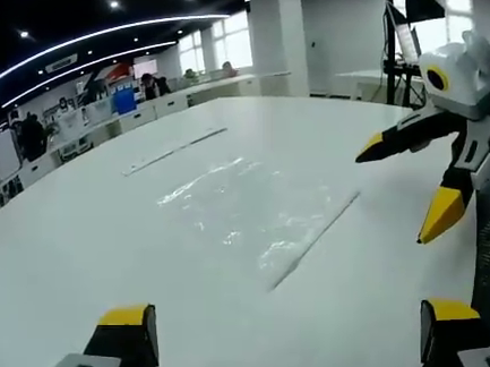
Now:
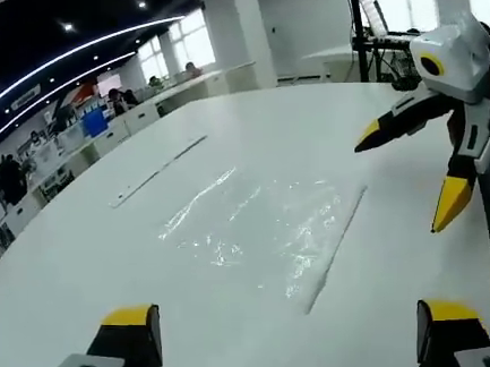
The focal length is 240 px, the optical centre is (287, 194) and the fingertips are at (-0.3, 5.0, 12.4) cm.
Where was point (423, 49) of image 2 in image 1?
[430, 61]
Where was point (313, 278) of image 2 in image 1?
[287, 259]
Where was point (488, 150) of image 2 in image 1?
[486, 165]
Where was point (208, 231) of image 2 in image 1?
[205, 207]
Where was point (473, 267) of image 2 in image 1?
[455, 283]
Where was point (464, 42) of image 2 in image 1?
[470, 57]
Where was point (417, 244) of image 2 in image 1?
[401, 252]
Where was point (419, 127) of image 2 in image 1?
[423, 145]
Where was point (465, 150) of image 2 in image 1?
[462, 163]
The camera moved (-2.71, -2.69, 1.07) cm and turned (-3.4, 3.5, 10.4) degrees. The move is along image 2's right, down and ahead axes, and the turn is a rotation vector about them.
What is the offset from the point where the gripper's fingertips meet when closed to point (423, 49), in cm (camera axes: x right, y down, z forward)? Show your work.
Match in image 1: (430, 61)
Lens distortion: too large to triangulate
Depth by eye ≈ 17.9 cm
Right of the camera ≈ 13.7 cm
Down from the camera ≈ -14.6 cm
Offset = (right, down, depth) − fingertips = (13.7, -14.6, 17.9) − (-0.3, 5.0, 12.4) = (14.0, -19.6, 5.5) cm
Between the fingers? no
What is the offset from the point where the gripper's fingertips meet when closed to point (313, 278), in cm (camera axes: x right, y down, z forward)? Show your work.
Match in image 1: (287, 259)
Lens distortion: small
Without the rotation = (287, 259) rotated by (3.4, -3.5, -10.4) degrees = (283, 244)
Parallax in y = 244 − 278 = -34 px
Pixels from centre = 244 − 194 = 50 px
Depth = (focal length × move down − pixels from centre × move ahead) ÷ parallax = (240 × (-2.69) − 50 × 1.07) ÷ (-34) = (-645.6 − 53.5) ÷ (-34) = -699.1 ÷ (-34) = 20.6 cm
Right of the camera ≈ 2.4 cm
Down from the camera ≈ 7.6 cm
Offset = (right, down, depth) − fingertips = (2.4, 7.6, 20.6) − (-0.3, 5.0, 12.4) = (2.7, 2.6, 8.2) cm
Between the fingers? no
